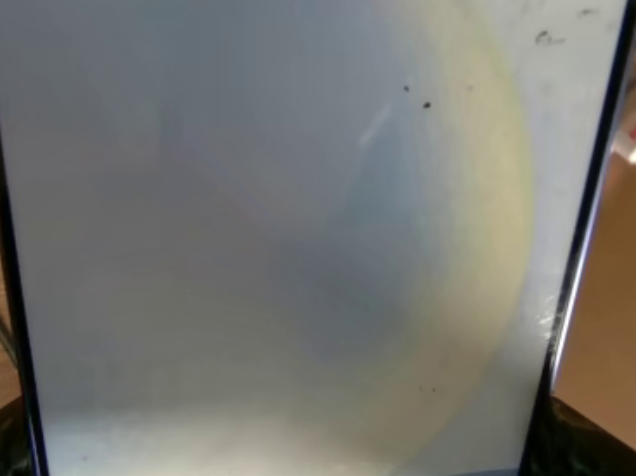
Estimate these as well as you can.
is the camera less than 3.1 cm away from the spot at pixel x=442, y=144
(yes/no)
Answer: No.
what's the real distance the spot at pixel x=165, y=300 to the spot at pixel x=442, y=144
Report lengths in cm.
Answer: 3.8 cm.
What's the distance to the spot at pixel x=174, y=222 from the camera position in cm?
Answer: 6.6 cm.
How far does the camera sit from the spot at pixel x=572, y=26 in cm?
Answer: 6.3 cm.
